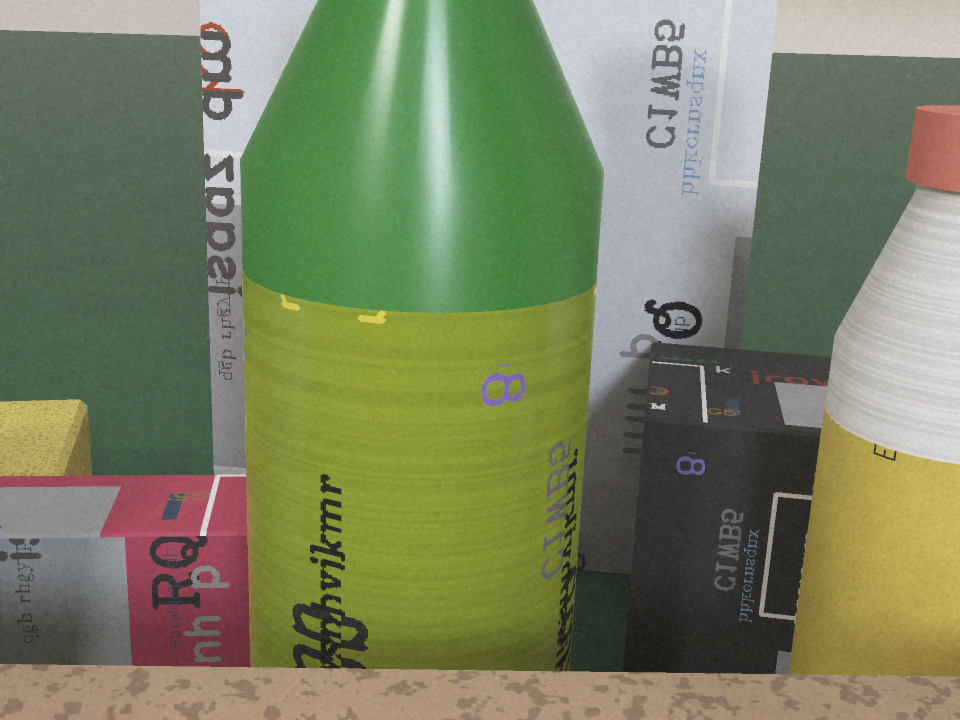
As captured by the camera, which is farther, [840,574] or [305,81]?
[840,574]

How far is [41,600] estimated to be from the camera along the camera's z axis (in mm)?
263

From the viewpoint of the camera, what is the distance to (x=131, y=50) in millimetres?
3147

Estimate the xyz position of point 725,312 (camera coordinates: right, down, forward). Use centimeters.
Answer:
(6.8, -1.3, 32.1)

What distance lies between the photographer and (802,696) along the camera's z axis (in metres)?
0.157

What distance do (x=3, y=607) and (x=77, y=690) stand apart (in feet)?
0.412

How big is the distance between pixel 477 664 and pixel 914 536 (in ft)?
0.273

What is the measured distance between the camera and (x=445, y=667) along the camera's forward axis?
20.2 cm

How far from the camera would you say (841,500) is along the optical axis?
0.732 ft

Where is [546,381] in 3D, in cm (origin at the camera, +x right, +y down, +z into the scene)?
(1.1, 0.4, 19.5)

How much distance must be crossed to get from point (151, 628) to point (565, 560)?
110 millimetres

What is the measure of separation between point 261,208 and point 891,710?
4.76 inches

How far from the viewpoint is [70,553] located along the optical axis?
26.1 cm

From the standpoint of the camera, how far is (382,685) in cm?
15.5

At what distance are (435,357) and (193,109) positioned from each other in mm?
1568

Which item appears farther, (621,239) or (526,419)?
(621,239)

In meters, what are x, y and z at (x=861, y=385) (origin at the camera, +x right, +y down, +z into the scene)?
(0.071, 0.005, 0.215)

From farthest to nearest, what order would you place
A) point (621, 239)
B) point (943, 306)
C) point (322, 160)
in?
point (621, 239) → point (943, 306) → point (322, 160)

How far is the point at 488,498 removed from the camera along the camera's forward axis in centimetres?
19.5

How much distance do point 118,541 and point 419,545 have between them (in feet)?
0.323

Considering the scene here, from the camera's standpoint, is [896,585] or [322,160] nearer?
[322,160]

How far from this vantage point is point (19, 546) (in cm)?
25.9

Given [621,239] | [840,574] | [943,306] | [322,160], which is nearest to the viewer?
[322,160]
